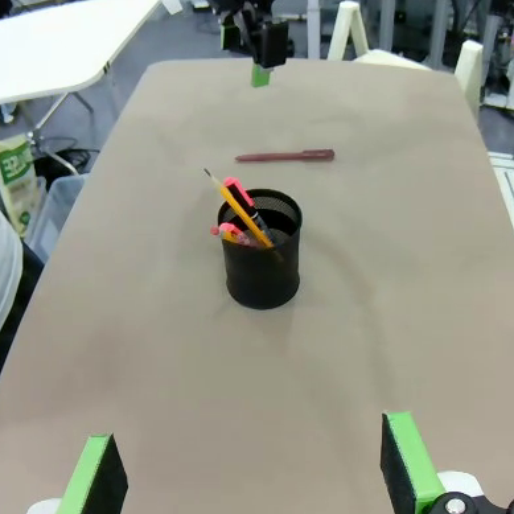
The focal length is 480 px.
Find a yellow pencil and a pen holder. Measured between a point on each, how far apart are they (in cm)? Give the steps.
Yellow pencil: pixel (258, 233), depth ≈ 45.0 cm
Pen holder: pixel (263, 279), depth ≈ 47.6 cm
Offset in the image plane ≈ 4.3 cm
Depth offset = 47.6 − 45.0 = 2.6 cm
Total distance = √(offset in the image plane² + depth offset²) = √(4.3² + 2.6²) = 5.0 cm
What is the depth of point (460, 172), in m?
0.629
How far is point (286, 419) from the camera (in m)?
0.445
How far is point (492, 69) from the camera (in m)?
2.197
